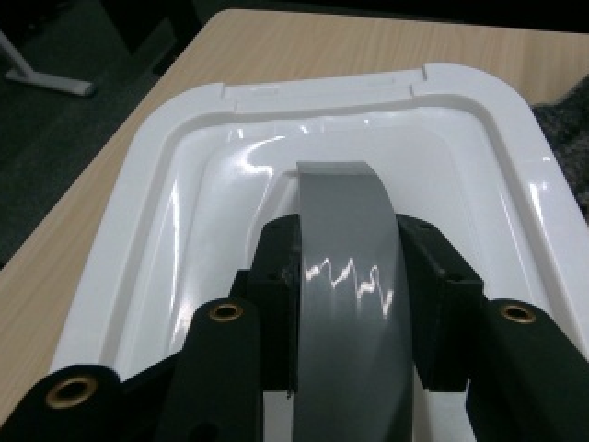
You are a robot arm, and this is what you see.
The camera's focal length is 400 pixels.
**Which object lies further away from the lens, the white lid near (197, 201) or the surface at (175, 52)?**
the surface at (175, 52)

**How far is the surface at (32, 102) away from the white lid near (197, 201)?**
1955 mm

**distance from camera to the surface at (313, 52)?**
489 mm

